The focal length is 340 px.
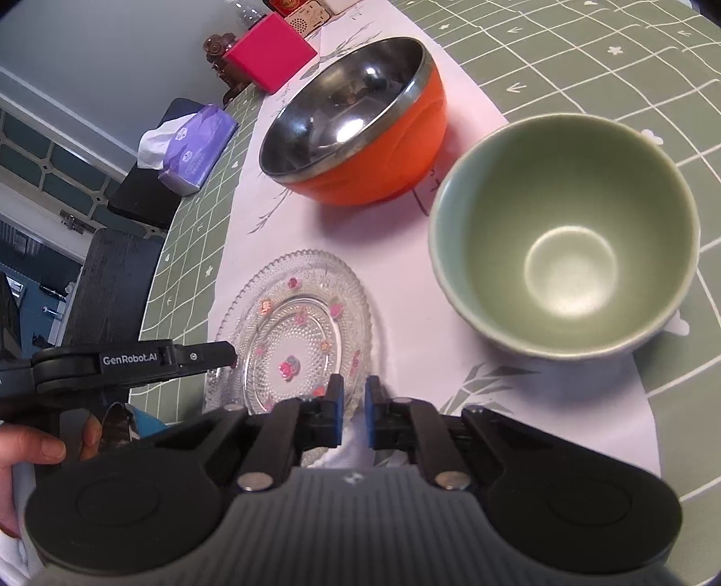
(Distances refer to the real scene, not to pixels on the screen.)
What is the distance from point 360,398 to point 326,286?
0.071 metres

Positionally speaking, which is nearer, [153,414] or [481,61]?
[481,61]

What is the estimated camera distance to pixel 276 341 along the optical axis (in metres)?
0.208

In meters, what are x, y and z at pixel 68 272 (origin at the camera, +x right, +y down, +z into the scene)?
(-1.733, -0.193, 1.490)

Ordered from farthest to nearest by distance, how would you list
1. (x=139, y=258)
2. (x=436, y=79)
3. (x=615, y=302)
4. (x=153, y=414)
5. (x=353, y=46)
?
(x=139, y=258) > (x=353, y=46) > (x=153, y=414) > (x=436, y=79) > (x=615, y=302)

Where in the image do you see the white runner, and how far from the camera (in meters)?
[405,288], 0.183 meters

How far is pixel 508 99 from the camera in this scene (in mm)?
189

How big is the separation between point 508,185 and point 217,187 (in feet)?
1.435

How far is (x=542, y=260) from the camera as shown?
134 millimetres

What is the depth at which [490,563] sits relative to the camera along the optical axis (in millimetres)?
35

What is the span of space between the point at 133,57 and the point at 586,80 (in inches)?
44.29

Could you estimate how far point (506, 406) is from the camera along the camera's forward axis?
128mm

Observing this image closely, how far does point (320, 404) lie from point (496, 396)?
0.079 meters

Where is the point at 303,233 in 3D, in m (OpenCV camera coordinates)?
(-0.041, -0.056, 0.262)

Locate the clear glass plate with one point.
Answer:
(293, 333)

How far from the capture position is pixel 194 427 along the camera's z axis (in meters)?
0.076

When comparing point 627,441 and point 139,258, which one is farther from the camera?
point 139,258

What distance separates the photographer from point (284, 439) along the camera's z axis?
0.072 m

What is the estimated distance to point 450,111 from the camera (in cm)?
21.9
